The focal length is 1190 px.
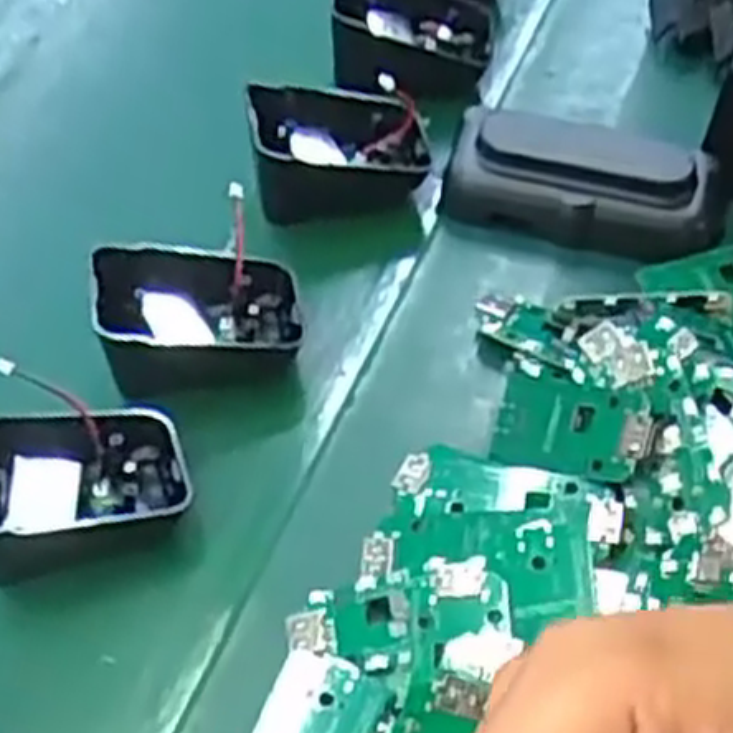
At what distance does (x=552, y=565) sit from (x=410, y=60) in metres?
0.25

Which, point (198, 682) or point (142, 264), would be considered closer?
point (198, 682)

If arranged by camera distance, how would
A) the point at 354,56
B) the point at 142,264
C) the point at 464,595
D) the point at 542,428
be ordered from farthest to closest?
the point at 354,56 > the point at 142,264 > the point at 542,428 > the point at 464,595

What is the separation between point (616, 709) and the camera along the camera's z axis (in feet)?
0.67

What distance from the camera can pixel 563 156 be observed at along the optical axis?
0.46 metres

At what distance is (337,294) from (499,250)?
6.6 centimetres

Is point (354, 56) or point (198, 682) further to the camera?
point (354, 56)

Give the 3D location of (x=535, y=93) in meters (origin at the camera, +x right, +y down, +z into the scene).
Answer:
(0.075, -0.118, 0.533)

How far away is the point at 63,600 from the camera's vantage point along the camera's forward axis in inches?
15.29

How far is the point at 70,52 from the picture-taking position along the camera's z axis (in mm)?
561

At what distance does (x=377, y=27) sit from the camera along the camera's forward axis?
52.4 cm

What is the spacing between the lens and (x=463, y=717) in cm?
32.2

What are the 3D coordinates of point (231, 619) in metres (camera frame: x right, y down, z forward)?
(-0.041, 0.079, 0.373)

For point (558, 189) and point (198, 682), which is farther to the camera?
point (558, 189)

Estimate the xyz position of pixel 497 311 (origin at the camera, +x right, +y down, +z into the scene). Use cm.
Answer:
(4.8, -2.0, 43.4)

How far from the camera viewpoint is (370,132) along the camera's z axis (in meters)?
0.49

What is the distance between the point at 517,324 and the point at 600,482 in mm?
84

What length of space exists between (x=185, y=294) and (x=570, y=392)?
0.14 meters

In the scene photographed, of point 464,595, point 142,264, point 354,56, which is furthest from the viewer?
point 354,56

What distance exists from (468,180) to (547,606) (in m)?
0.19

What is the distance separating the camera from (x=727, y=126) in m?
0.47

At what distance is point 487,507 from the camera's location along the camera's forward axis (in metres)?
0.37
